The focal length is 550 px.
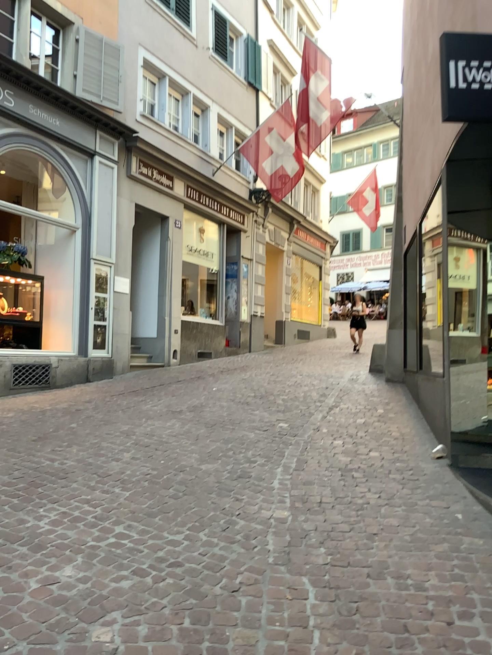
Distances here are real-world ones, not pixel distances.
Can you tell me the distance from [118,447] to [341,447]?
1940 millimetres

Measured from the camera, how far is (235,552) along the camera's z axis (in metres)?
2.82

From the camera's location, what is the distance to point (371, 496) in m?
3.63

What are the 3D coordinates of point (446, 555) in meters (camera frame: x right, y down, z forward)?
(1.04, 1.21, 2.81)

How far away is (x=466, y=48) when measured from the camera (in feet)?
9.10

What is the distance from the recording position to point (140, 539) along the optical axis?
285 cm

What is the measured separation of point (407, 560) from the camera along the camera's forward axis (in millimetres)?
2756

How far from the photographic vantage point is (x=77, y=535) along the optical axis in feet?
9.37

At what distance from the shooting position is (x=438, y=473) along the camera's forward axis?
411cm

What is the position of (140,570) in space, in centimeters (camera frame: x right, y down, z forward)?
(-48, 117, 254)

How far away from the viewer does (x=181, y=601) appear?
2330mm

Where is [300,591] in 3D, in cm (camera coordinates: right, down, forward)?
(25, 123, 248)

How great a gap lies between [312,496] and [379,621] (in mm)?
1409

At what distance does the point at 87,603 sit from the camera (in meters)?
2.24
